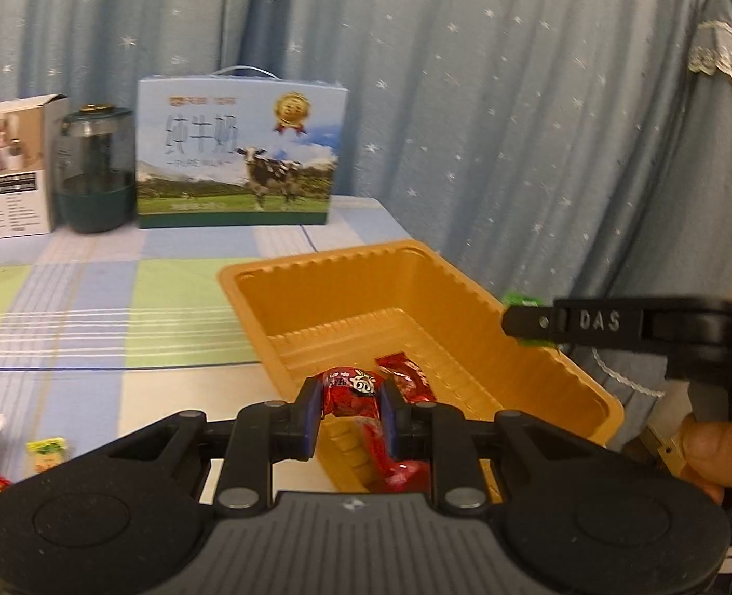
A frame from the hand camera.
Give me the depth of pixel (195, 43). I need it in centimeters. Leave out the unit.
46.9
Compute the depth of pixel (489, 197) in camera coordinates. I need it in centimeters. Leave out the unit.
98.6
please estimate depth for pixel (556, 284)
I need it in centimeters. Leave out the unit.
108.2
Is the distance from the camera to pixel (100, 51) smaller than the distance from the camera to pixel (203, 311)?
No.
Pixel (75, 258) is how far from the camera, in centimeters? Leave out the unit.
37.3
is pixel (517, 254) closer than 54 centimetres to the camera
No.
